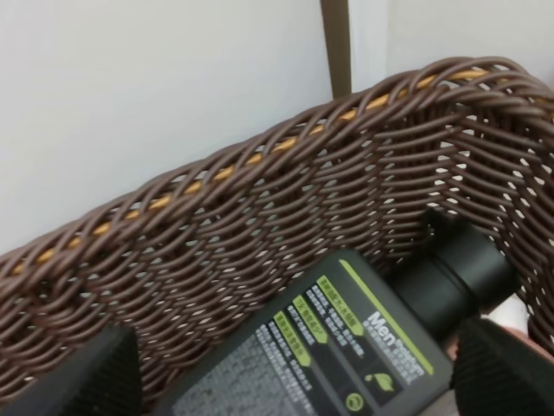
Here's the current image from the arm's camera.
the point at x=76, y=118 observed depth:
279 mm.
the point at x=239, y=87 vs the point at x=511, y=386 nearer camera:
The point at x=511, y=386.
the point at x=198, y=120 observed depth:
300 mm.
the point at x=160, y=78 depth value:
280 mm.
lens-to-point at x=19, y=95 distance:
258 mm.
depth to the point at x=26, y=18:
228 mm.
